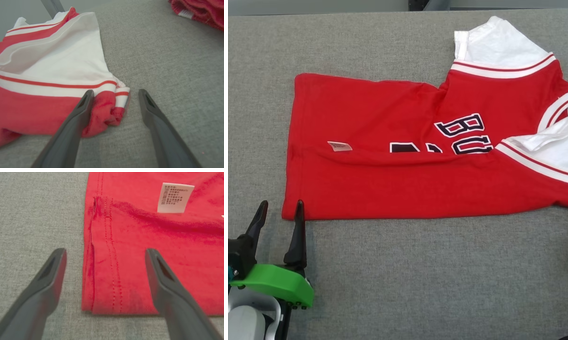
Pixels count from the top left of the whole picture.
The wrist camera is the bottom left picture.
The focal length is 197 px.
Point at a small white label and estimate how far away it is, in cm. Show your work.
Position in the image: (175, 198)
Endpoints: (159, 196), (187, 200)
Apparent span = √((187 − 159)² + (200 − 196)²) = 28 px
True span ≈ 2.6 cm
Distance from the camera = focal length × true span ÷ apparent span = 197 × 2.6 ÷ 28 = 18.3 cm
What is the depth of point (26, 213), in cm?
18.6
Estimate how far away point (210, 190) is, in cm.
23.5
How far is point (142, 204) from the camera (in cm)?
20.6
